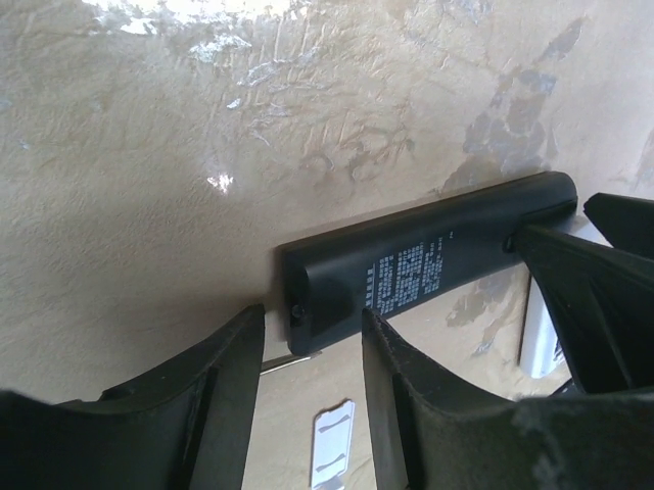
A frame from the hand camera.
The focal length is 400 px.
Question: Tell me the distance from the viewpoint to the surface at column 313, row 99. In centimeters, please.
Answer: 13.1 centimeters

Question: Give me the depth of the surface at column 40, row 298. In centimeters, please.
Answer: 10.7 centimeters

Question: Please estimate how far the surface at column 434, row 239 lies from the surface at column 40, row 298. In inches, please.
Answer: 5.5 inches

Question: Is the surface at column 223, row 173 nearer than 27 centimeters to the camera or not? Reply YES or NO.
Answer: YES

